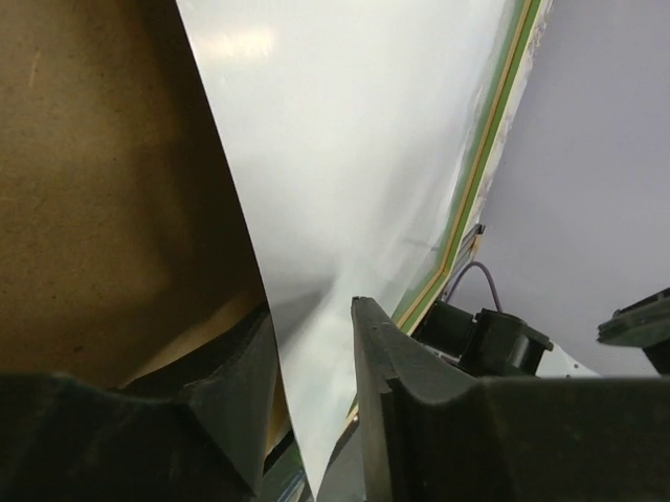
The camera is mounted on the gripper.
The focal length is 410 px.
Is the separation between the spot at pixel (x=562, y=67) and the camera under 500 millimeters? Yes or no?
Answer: no
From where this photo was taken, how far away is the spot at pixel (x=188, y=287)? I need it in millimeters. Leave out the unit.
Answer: 133
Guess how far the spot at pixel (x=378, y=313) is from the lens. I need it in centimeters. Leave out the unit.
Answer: 12.3
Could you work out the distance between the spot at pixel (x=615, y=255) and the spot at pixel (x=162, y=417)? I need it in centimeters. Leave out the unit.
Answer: 80.6
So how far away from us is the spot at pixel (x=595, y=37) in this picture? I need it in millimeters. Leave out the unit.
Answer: 591
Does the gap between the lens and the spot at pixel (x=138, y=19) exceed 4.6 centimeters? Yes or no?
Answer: yes
